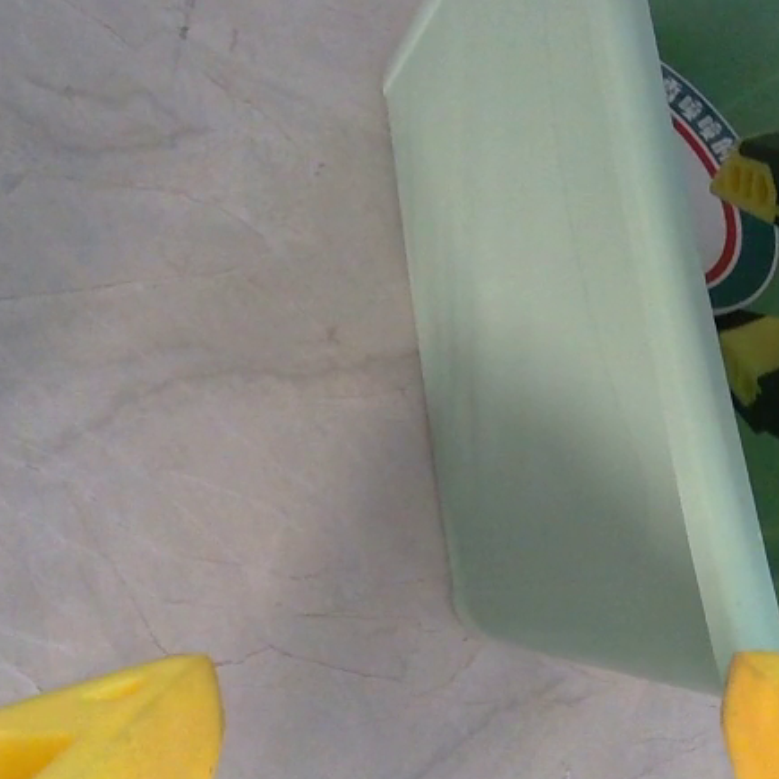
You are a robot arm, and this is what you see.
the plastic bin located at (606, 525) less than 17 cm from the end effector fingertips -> yes
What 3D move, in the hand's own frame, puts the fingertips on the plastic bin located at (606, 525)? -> right by 4.3 cm, down by 5.2 cm, forward by 11.5 cm
